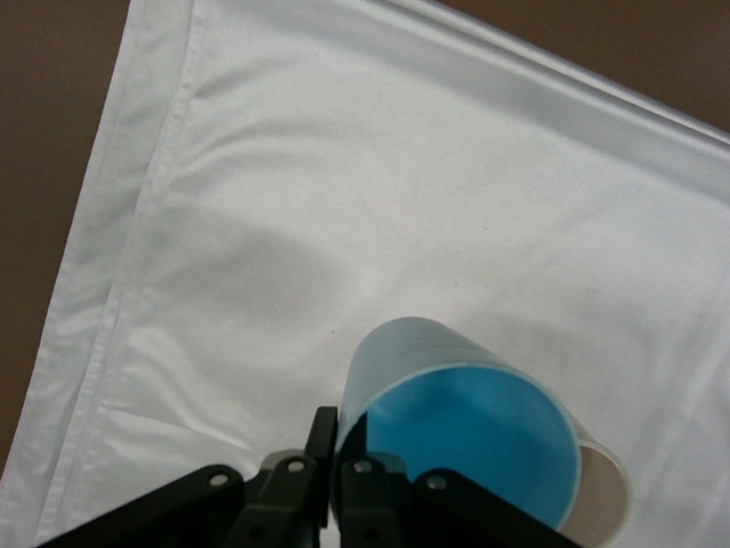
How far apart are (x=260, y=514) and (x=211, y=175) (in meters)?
0.278

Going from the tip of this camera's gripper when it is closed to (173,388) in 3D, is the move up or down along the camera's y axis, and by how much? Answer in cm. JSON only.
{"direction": "down", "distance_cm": 2.6}

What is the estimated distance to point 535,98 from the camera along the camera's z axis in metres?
0.310

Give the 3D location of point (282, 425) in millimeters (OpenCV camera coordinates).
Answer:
(-71, 120, 363)

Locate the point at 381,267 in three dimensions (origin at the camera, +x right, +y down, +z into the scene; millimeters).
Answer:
(10, -9, 336)

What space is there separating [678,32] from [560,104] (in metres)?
0.090

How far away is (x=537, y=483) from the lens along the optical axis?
16.0 cm

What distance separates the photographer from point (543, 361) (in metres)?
0.351

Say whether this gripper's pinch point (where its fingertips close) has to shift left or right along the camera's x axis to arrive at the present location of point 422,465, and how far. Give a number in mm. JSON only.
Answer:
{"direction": "right", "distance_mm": 34}

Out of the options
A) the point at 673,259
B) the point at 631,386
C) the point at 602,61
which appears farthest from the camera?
the point at 631,386

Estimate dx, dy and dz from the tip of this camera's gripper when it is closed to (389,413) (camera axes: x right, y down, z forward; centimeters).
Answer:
(2.1, 0.5, 5.7)

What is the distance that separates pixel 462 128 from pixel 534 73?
0.201 ft

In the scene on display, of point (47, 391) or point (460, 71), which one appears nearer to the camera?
point (460, 71)

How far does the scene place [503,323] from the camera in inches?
13.57

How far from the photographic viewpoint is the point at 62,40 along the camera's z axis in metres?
0.305

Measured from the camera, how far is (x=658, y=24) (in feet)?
0.988

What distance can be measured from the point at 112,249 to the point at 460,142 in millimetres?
272

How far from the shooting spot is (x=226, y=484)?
0.108 metres

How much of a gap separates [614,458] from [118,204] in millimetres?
382

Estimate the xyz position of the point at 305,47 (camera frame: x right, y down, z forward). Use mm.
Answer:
(-44, -160, 304)

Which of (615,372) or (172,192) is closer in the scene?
(172,192)

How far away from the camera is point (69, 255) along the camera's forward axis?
0.335m

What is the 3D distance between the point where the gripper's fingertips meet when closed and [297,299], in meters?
0.188

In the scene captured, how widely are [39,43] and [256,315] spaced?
0.242 metres

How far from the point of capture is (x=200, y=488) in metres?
0.106

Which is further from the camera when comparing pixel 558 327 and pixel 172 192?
pixel 558 327

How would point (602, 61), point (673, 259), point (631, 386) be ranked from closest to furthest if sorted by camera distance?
point (602, 61) < point (673, 259) < point (631, 386)
